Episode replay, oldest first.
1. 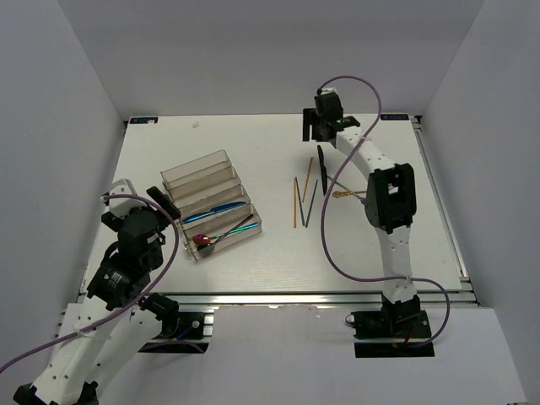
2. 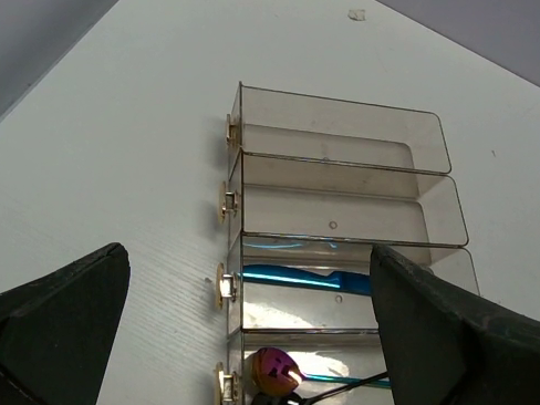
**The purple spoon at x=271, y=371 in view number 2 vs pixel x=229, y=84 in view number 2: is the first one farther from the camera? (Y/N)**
N

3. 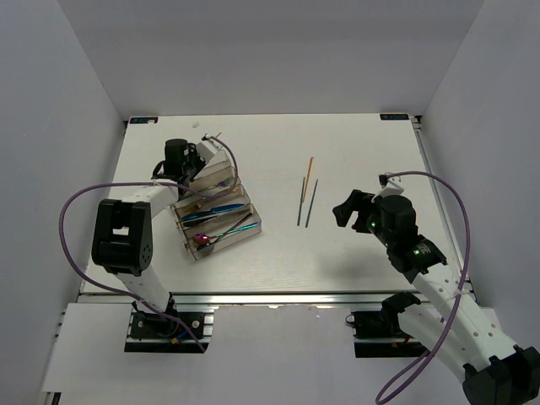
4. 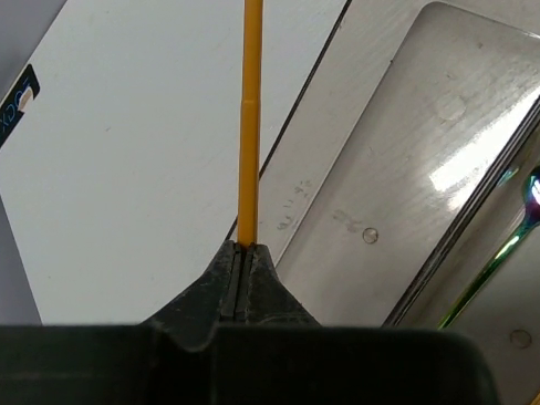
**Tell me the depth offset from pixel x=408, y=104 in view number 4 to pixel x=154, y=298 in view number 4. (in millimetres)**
~95 mm

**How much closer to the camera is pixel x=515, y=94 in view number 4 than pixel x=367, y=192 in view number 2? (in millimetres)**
293 mm

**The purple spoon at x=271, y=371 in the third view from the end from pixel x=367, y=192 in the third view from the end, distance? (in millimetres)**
~223 mm

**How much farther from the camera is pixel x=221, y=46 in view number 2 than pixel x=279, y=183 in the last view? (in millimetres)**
299 mm

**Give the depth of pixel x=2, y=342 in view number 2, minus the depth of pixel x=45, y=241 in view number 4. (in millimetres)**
-305 mm

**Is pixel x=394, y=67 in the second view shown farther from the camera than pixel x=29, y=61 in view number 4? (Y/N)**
Y

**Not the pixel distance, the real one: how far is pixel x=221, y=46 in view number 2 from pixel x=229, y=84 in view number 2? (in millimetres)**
~57 mm

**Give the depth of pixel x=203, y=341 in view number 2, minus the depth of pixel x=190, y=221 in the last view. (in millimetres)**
90 mm

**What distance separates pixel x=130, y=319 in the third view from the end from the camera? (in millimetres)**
~371 mm

